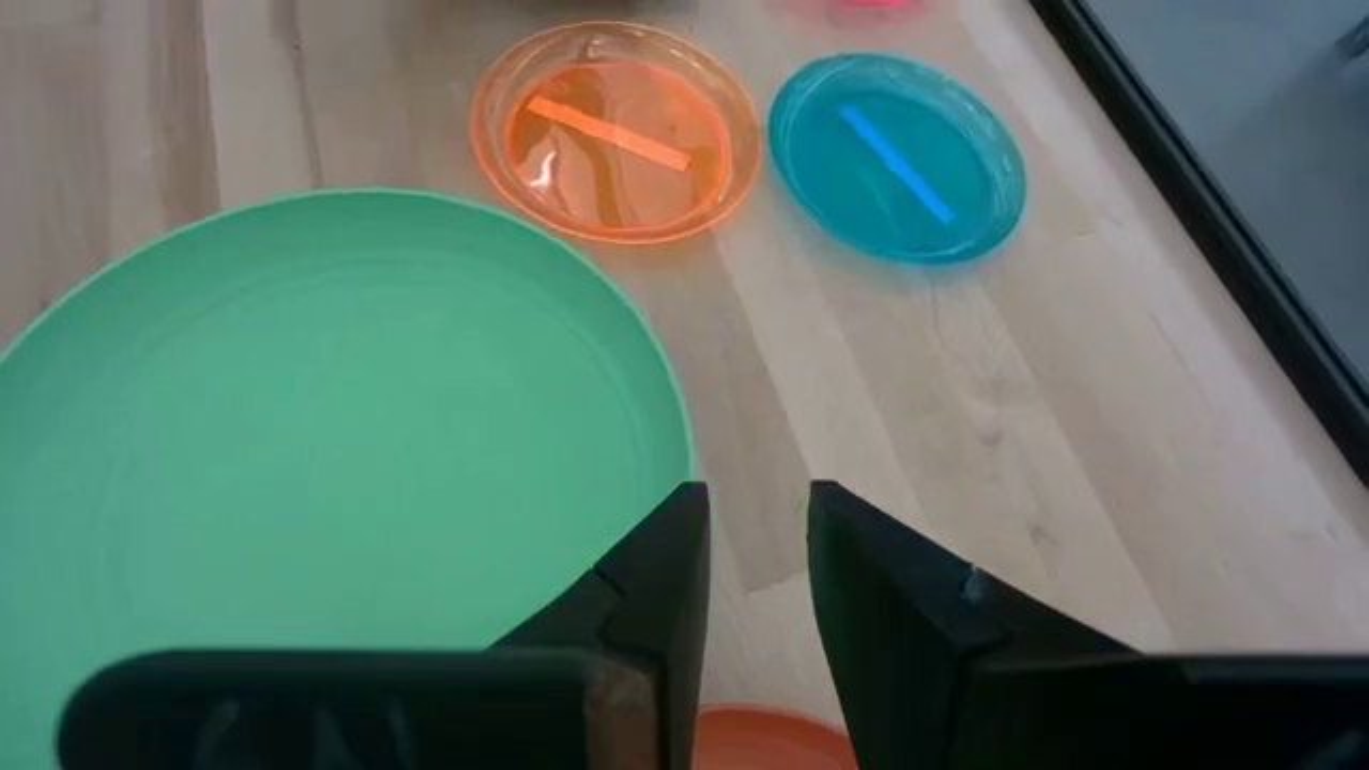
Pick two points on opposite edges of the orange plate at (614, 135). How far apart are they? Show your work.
Actual size ≈ 15.9 cm
Edge pixels: (474, 112), (760, 153)
Apparent size = √((760 − 474)² + (153 − 112)²) = 289 px
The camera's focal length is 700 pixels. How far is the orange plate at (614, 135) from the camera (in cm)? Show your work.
Depth = focal length × actual size / apparent size = 700 × 15.9 / 289 = 38.5 cm
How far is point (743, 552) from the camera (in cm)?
30.2
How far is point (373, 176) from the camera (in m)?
0.353
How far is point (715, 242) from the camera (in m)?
0.369
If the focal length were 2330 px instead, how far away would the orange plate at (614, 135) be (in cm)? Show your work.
Depth = focal length × actual size / apparent size = 2330 × 15.9 / 289 = 128.2 cm
